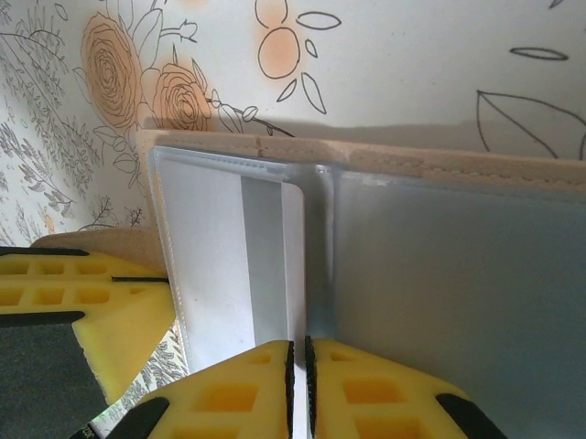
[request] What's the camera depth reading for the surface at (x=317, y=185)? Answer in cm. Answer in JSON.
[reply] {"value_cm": 8}
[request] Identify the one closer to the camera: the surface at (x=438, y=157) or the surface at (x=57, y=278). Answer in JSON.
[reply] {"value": "surface at (x=438, y=157)"}
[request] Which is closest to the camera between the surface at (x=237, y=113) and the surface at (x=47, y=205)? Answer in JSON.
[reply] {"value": "surface at (x=237, y=113)"}
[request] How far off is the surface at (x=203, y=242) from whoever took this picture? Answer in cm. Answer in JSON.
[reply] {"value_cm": 11}
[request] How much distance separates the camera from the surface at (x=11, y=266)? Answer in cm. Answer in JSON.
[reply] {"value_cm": 12}
